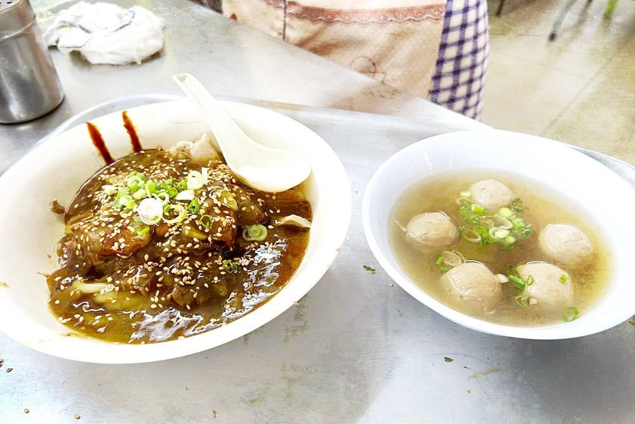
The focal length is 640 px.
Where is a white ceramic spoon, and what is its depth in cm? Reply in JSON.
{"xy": [244, 147], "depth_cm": 45.9}
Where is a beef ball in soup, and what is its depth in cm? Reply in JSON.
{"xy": [472, 282], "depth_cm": 38.7}
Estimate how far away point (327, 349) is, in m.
0.39
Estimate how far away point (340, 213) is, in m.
0.39
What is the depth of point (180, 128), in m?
0.48
